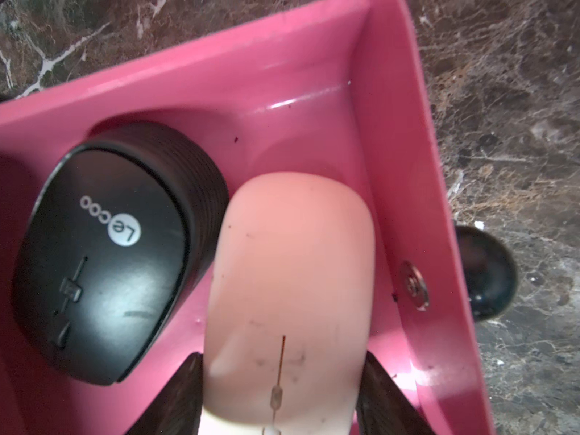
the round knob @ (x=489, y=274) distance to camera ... 0.076 m
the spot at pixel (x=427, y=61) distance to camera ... 0.182 m
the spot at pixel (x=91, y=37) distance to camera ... 0.247 m
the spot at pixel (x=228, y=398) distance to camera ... 0.072 m
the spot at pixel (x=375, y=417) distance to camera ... 0.073 m
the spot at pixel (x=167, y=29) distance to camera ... 0.226 m
